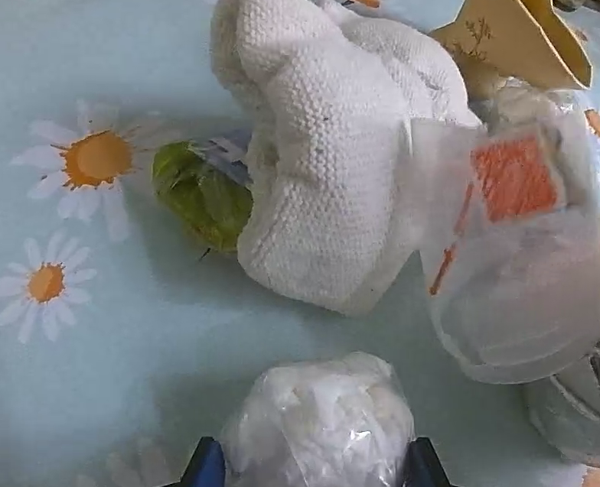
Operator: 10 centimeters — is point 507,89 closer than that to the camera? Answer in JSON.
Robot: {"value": false}
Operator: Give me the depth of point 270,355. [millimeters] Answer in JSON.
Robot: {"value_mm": 149}
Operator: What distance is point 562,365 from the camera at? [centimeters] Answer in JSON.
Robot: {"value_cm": 11.0}
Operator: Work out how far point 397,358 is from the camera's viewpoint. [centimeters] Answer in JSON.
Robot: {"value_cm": 16.0}
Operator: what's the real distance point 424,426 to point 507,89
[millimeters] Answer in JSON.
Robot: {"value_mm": 156}
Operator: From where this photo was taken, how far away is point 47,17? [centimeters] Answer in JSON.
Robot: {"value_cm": 19.7}
